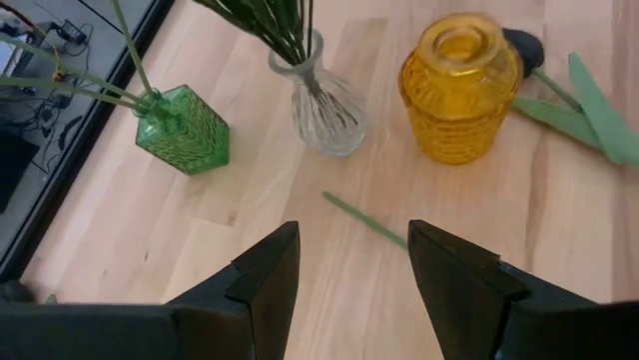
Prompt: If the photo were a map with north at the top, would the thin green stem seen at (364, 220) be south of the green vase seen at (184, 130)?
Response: yes

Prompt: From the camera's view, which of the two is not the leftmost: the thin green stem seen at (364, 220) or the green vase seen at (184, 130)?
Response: the thin green stem

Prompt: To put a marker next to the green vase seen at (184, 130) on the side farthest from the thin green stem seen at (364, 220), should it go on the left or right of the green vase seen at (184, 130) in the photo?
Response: left

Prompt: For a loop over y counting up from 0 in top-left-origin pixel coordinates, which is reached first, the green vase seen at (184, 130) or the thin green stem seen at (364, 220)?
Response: the green vase

